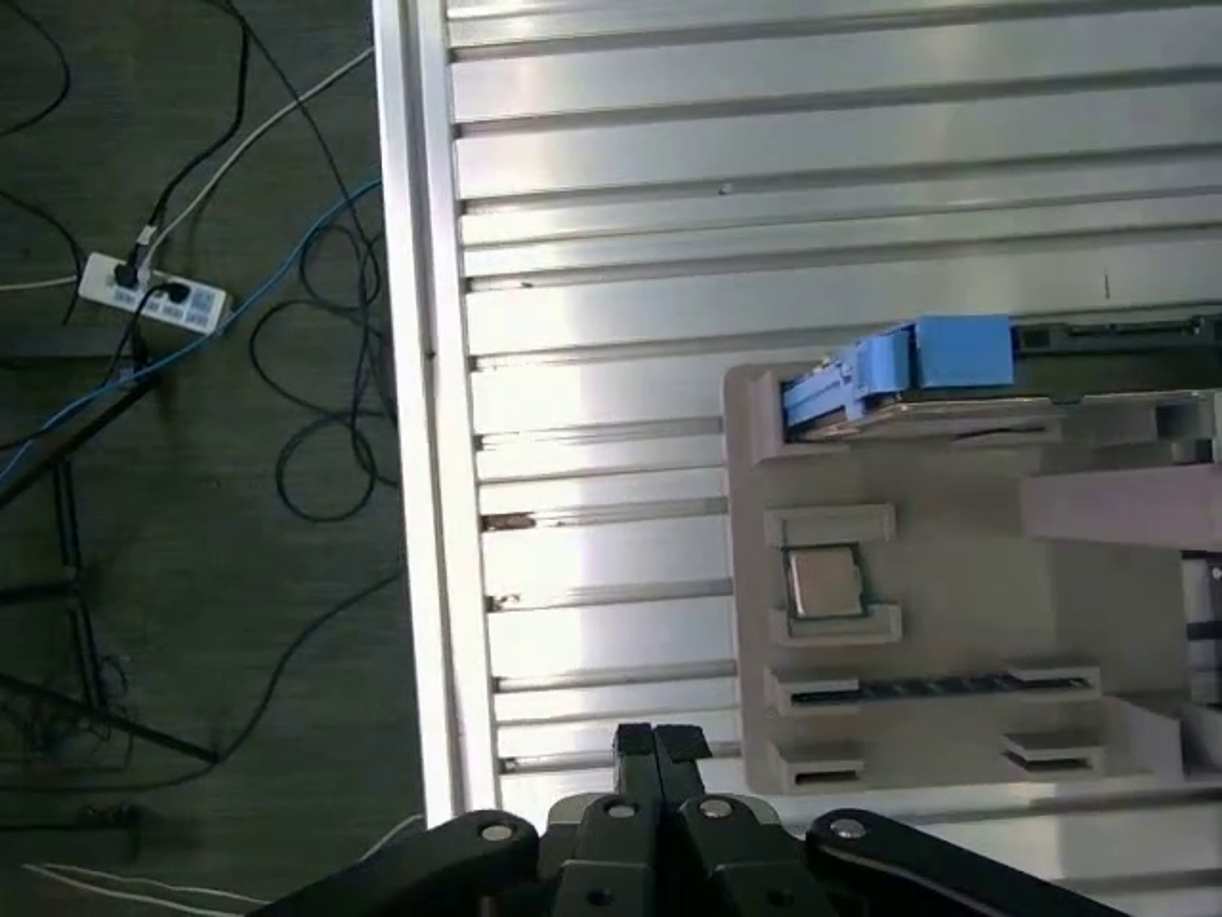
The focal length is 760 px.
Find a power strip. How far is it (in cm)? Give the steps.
Location: (201, 310)
Edge pixels: (83, 273), (222, 315)
Size in the image = sqrt((222 - 83)^2 + (315 - 273)^2) = 145 px
Actual size ≈ 24.1 cm
Depth = focal length * actual size / size in the image = 760 * 24.1 / 145 = 126.3 cm
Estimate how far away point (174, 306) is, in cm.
120.6
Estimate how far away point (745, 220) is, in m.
0.380
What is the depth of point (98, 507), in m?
1.216
